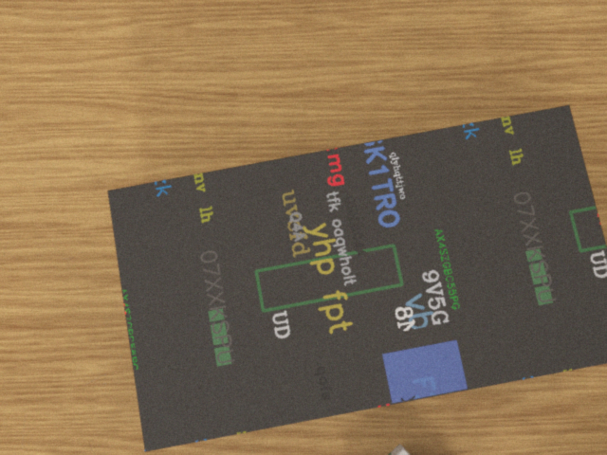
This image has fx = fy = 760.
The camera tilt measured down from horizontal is 80°.
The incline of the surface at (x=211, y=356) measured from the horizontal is 0°.
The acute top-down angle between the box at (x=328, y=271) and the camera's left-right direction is 11°.
